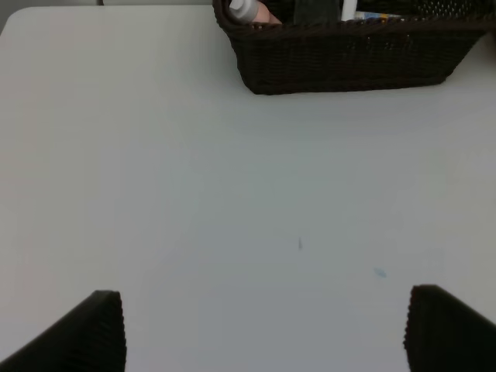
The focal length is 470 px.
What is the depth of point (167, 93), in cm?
54.3
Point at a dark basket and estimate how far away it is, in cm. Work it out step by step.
Pixel: (414, 49)
Opposite edges: (232, 47), (471, 47)
Span in pixels = 471 - 232 = 239 px
Actual span ≈ 22.9 cm
Depth = focal length × actual span / span in pixels = 470 × 22.9 / 239 = 45.0 cm
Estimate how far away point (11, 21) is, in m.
0.623
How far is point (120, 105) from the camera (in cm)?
53.1
